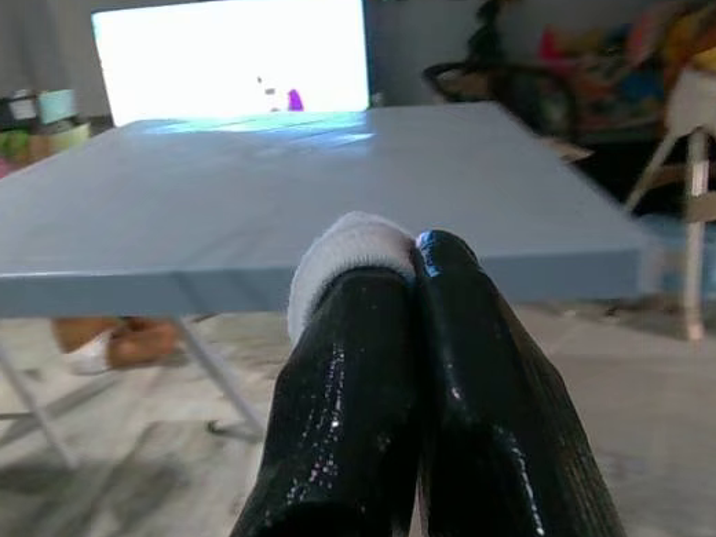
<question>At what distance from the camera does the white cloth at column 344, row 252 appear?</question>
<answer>0.087 meters</answer>
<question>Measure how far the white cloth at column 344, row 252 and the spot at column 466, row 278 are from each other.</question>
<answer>0.020 meters</answer>
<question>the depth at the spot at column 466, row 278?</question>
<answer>0.077 meters</answer>
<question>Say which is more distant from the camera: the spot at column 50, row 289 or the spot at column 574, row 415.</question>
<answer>The spot at column 50, row 289</answer>
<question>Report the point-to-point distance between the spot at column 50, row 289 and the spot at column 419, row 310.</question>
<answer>0.500 meters</answer>
